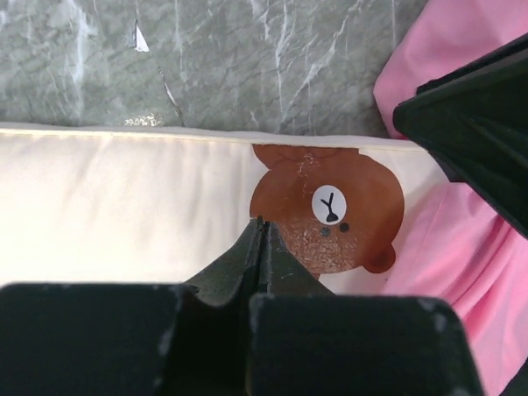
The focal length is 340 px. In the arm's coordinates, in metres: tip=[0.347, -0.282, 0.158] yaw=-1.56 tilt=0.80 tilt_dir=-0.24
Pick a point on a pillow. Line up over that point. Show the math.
Pillow: pixel (106, 205)
Going straight down, the gripper lands at: (245, 206)
Error right in the image ≈ -0.079 m
Error up in the image ≈ 0.002 m
Image right, in the arm's axes = (cos(yaw), sin(yaw)) = (cos(-1.56), sin(-1.56)) = (0.011, -1.000)
Image up, in the arm's axes = (-sin(yaw), cos(yaw)) = (1.000, 0.011)
Move = error right · image right + error up · image up = -0.079 · (0.011, -1.000) + 0.002 · (1.000, 0.011) = (0.001, 0.079) m
New position = tip + move = (0.347, -0.282) + (0.001, 0.079) = (0.348, -0.203) m
Distance to move = √(0.001² + 0.079²) = 0.079 m
Lined up before moving (within 0.02 m)? 0.079 ≥ 0.02, so no
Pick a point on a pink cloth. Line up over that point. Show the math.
Pink cloth: pixel (464, 258)
Going straight down, the gripper lands at: (245, 206)
Error right in the image ≈ 0.139 m
Error up in the image ≈ -0.033 m
Image right, in the arm's axes = (cos(yaw), sin(yaw)) = (cos(-1.56), sin(-1.56)) = (0.011, -1.000)
Image up, in the arm's axes = (-sin(yaw), cos(yaw)) = (1.000, 0.011)
Move = error right · image right + error up · image up = 0.139 · (0.011, -1.000) + (-0.033) · (1.000, 0.011) = (-0.031, -0.139) m
New position = tip + move = (0.347, -0.282) + (-0.031, -0.139) = (0.316, -0.421) m
Distance to move = √((-0.031)² + (-0.139)²) = 0.142 m
Lined up before moving (within 0.02 m)? 0.142 ≥ 0.02, so no
